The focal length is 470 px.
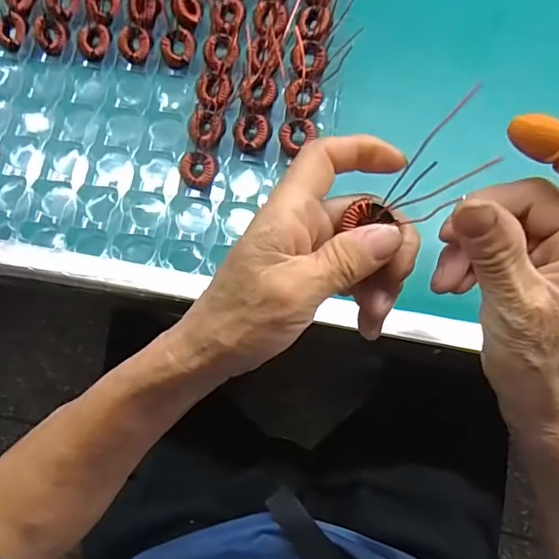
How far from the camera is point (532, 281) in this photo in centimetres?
21.6

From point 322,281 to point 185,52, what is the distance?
0.26 meters

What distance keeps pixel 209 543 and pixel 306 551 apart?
0.08m

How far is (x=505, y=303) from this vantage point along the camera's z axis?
0.22 meters

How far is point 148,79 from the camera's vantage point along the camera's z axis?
368mm

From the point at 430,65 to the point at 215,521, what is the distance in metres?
0.43

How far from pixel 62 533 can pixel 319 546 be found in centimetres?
20.6

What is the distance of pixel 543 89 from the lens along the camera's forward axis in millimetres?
399

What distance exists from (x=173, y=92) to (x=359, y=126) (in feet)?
0.48

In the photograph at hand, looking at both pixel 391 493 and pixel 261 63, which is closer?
pixel 261 63

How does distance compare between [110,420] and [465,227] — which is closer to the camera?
[465,227]

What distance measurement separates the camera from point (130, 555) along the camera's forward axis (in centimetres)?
39.8

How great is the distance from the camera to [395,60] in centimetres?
39.6

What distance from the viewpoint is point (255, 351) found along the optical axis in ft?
0.72

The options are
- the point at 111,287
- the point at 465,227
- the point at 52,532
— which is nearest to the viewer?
the point at 465,227

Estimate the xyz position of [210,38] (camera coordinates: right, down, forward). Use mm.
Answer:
(-55, -186, 378)

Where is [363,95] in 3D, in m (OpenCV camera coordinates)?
(0.065, -0.142, 0.384)

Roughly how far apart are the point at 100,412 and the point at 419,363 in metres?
0.34

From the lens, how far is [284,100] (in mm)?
361

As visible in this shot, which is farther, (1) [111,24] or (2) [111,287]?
(1) [111,24]

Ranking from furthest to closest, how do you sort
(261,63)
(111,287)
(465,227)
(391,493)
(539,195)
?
(391,493)
(261,63)
(111,287)
(539,195)
(465,227)

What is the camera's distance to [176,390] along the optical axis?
24.1cm

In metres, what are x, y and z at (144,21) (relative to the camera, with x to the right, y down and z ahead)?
(-0.107, -0.202, 0.380)
